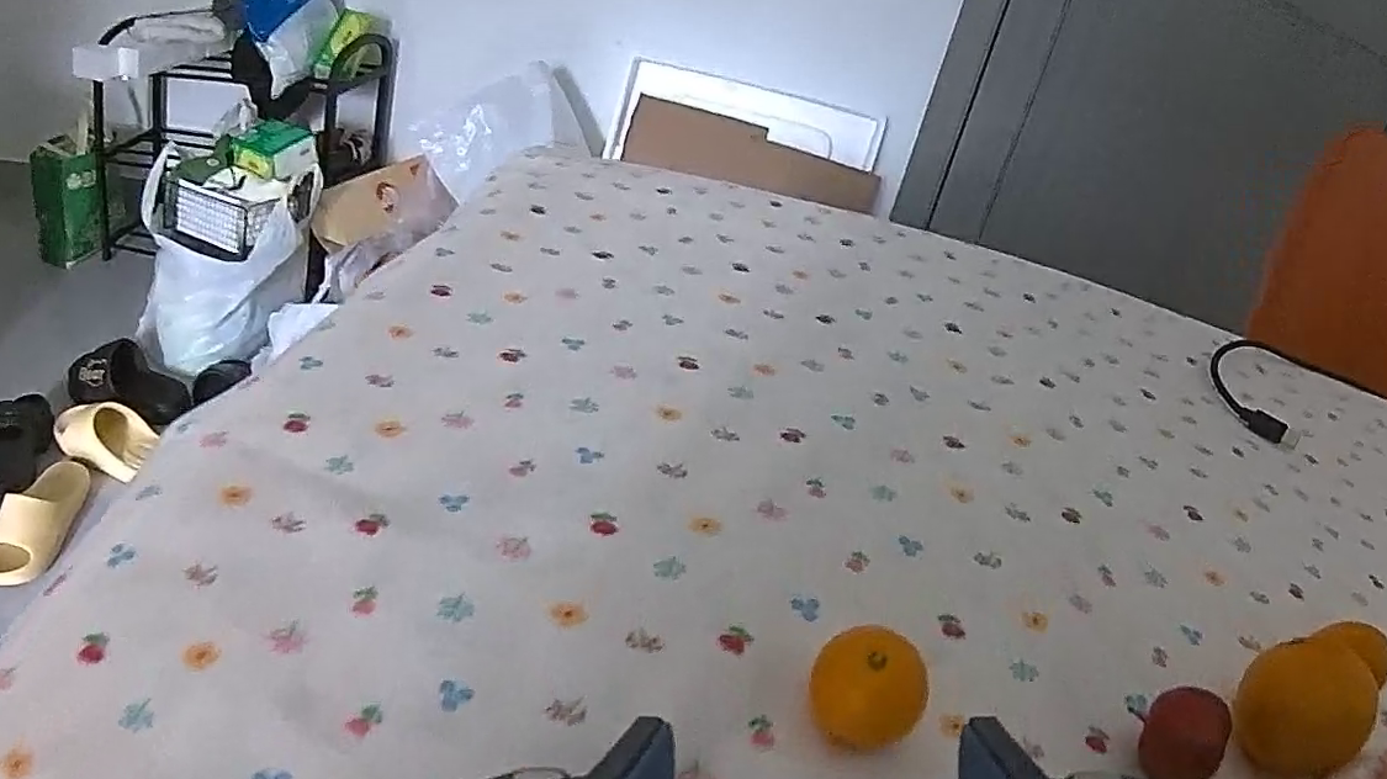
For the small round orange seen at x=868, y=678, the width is 0.024 metres.
